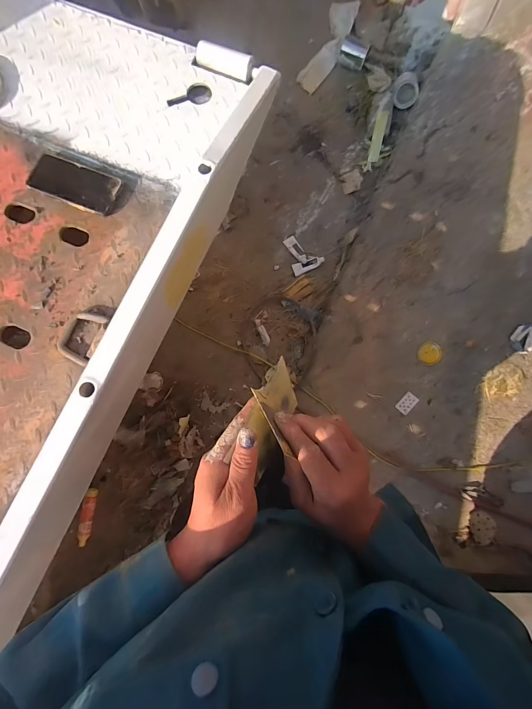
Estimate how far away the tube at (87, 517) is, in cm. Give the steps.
Edge pixels: (91, 488), (81, 547)
Physical size ≈ 26.7 cm
Size in pixels = √((91 - 81)² + (547 - 488)²) = 60 px
Focal length ≈ 320 px
Distance from the camera = focal length · physical size / size in pixels = 320 · 26.7 / 60 = 142.4 cm
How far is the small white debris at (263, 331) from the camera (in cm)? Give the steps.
Edge pixels: (256, 319), (268, 346)
Physical size ≈ 13.7 cm
Size in pixels = √((268 - 256)² + (346 - 319)²) = 30 px
Distance from the camera = focal length · physical size / size in pixels = 320 · 13.7 / 30 = 146.1 cm
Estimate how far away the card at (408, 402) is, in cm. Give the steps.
Edge pixels: (414, 395), (399, 412)
Physical size ≈ 9.7 cm
Size in pixels = √((414 - 399)² + (412 - 395)²) = 23 px
Distance from the camera = focal length · physical size / size in pixels = 320 · 9.7 / 23 = 135.0 cm
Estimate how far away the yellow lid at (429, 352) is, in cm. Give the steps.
Edge pixels: (417, 353), (442, 353)
Physical size ≈ 10.6 cm
Size in pixels = 442 - 417 = 25 px
Distance from the camera = focal length · physical size / size in pixels = 320 · 10.6 / 25 = 135.7 cm
